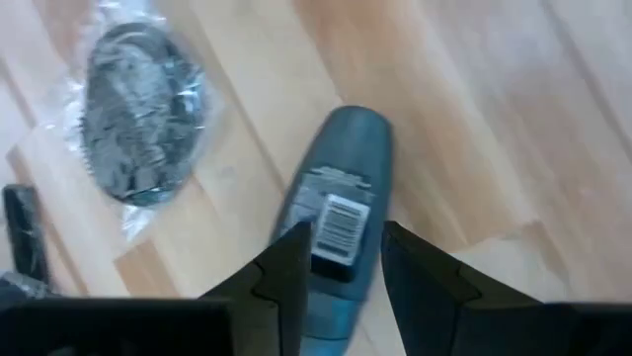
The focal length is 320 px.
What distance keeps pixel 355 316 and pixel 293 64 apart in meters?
0.107

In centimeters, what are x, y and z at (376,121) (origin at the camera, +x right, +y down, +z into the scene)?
(2.3, -2.2, 12.3)

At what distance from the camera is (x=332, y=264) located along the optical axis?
0.114 meters

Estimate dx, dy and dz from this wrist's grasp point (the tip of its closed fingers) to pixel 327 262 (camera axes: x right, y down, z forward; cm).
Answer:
(-0.6, 1.1, 0.5)

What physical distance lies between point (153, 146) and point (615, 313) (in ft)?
0.576

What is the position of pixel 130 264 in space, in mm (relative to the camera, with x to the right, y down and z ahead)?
(-113, 52, 194)

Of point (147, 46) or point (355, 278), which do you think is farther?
point (147, 46)

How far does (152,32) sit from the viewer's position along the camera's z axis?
0.530 ft

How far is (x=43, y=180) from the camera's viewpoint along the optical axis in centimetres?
20.9

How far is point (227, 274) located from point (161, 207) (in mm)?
53

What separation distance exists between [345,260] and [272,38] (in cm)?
10.1

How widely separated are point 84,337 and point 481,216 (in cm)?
12.9

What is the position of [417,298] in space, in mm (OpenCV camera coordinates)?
(24, 28, 76)

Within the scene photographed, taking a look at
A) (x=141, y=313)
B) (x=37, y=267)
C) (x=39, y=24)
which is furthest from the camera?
(x=37, y=267)

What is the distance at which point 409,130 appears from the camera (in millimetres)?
130

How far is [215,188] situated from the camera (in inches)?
6.50

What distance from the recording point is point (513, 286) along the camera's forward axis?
4.96 inches

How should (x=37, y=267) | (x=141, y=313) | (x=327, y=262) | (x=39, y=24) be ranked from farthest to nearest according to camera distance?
(x=37, y=267) > (x=39, y=24) > (x=327, y=262) > (x=141, y=313)

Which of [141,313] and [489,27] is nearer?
[141,313]

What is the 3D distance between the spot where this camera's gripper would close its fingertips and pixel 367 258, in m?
0.016

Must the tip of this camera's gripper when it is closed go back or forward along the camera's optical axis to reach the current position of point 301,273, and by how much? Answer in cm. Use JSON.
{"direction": "back", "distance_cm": 2.8}

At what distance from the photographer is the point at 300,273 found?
0.260ft

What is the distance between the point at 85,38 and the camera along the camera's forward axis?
17.7 centimetres

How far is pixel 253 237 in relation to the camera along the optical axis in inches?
6.39

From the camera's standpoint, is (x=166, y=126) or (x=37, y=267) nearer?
(x=166, y=126)

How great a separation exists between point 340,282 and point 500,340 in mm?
71

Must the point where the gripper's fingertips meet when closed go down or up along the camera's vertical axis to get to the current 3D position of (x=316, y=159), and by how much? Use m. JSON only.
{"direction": "up", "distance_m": 0.026}
